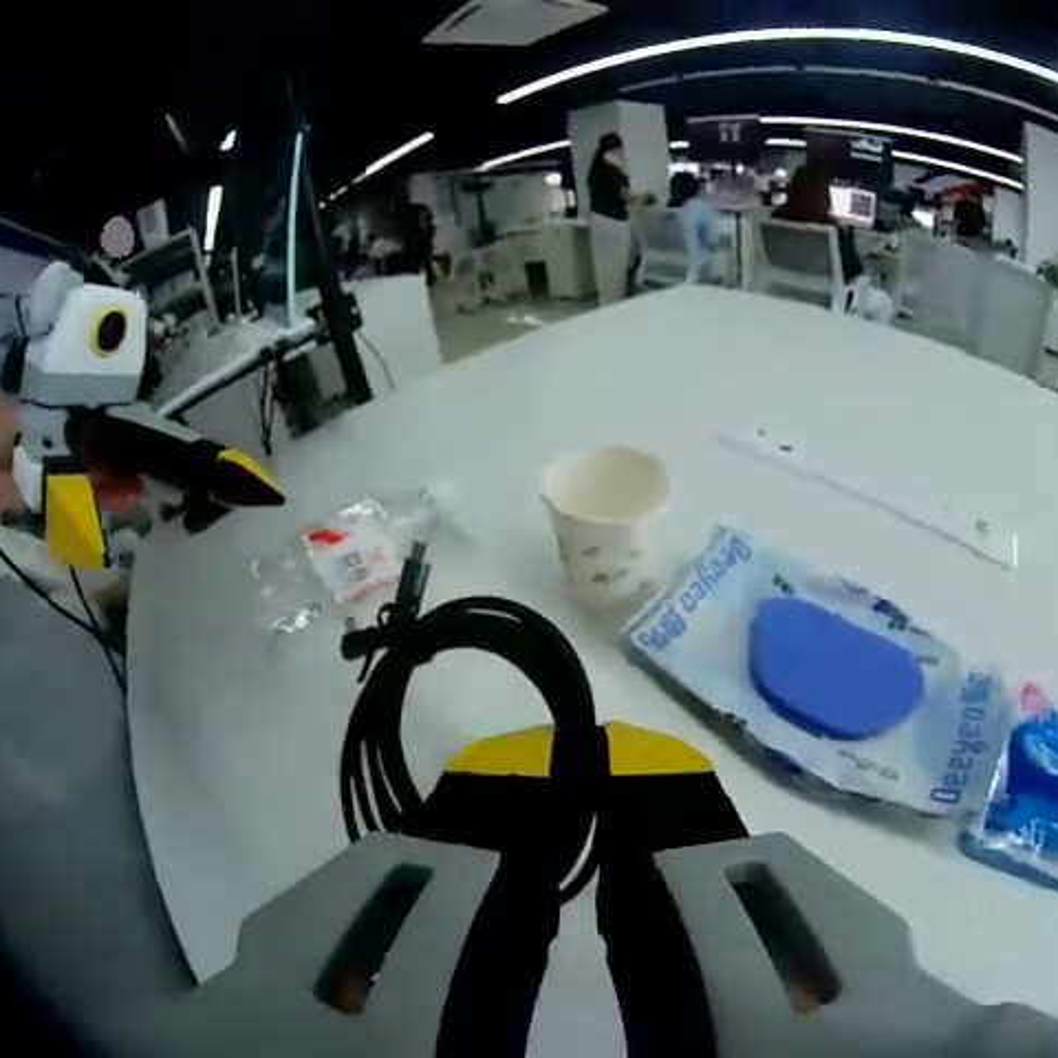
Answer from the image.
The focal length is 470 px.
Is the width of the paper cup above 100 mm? no
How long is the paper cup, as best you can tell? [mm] 87
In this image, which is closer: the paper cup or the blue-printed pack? blue-printed pack
